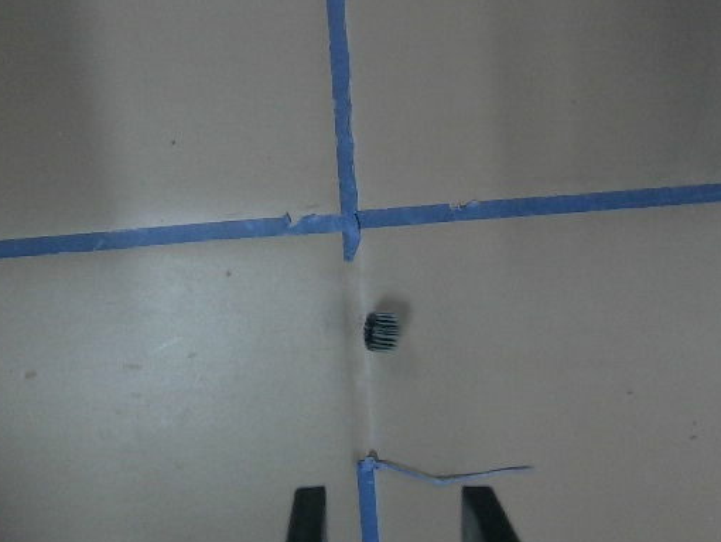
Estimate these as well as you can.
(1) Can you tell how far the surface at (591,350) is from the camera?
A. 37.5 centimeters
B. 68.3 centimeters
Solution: A. 37.5 centimeters
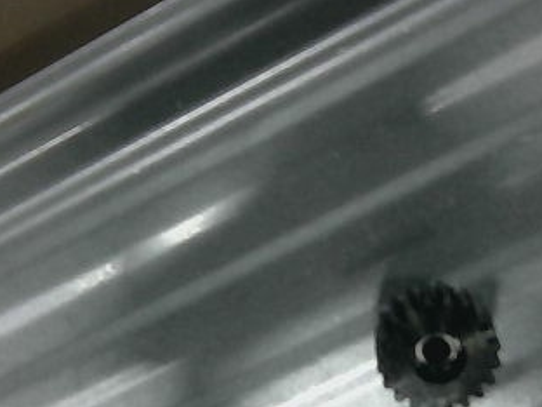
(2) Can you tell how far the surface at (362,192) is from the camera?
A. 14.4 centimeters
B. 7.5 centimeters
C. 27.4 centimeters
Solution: A. 14.4 centimeters
